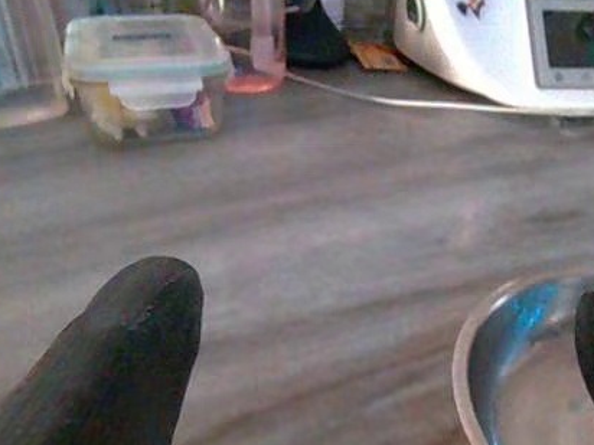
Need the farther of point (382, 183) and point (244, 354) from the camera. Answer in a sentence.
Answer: Point (382, 183) is deeper.
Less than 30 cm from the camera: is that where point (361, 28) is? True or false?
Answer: False.
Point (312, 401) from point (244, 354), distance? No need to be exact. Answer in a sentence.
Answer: That's roughly 4 cm.
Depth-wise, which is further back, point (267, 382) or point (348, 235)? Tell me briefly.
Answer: point (348, 235)
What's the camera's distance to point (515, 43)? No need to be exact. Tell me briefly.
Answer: 47 cm.
